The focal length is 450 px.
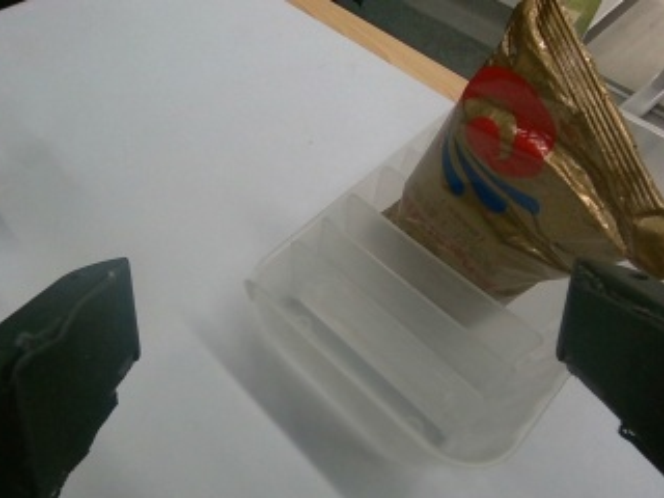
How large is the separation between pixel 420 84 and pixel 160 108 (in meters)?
0.234

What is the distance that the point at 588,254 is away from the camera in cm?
15.5

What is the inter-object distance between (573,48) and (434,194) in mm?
80

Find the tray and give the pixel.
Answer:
[409,353]

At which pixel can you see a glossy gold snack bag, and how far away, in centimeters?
[536,169], 15.3 centimeters

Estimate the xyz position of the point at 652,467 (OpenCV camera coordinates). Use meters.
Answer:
(0.178, 0.122, 0.260)

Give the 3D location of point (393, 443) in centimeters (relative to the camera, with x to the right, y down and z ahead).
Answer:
(3.4, 10.8, 25.3)

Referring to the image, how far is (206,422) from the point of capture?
25.1 centimetres

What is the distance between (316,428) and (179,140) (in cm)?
24.9

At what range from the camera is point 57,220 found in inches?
12.40

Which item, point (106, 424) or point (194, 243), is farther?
point (194, 243)

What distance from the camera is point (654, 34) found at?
1583 mm

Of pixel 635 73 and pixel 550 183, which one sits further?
pixel 635 73

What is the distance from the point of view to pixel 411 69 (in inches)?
18.01

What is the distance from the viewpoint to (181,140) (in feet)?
1.194

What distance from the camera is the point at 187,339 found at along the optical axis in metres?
0.276

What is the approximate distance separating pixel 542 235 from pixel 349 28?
400mm

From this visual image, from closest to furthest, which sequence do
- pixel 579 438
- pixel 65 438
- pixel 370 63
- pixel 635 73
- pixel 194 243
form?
pixel 65 438 → pixel 579 438 → pixel 194 243 → pixel 370 63 → pixel 635 73

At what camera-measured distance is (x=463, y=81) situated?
1.500 ft
